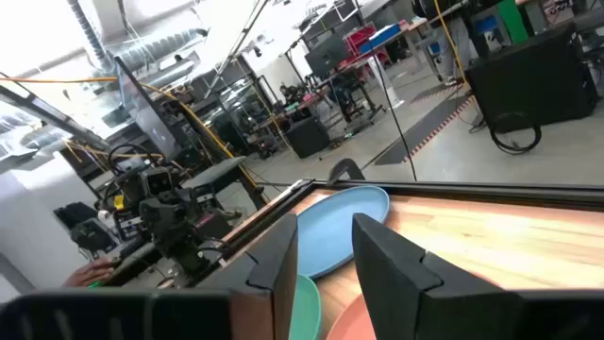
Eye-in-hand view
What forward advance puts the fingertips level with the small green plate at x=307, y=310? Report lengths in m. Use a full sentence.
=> In the pointing direction, the distance still to close between the jaws and the small green plate at x=307, y=310 is 0.217 m.
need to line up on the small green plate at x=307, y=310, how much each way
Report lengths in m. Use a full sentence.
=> Centering the claw on the small green plate at x=307, y=310 means moving it 0.004 m to the left and 0.258 m down.
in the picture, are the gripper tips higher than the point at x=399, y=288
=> Yes.
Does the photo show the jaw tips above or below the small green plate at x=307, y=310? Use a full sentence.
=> In the photo, the jaw tips are above the small green plate at x=307, y=310.
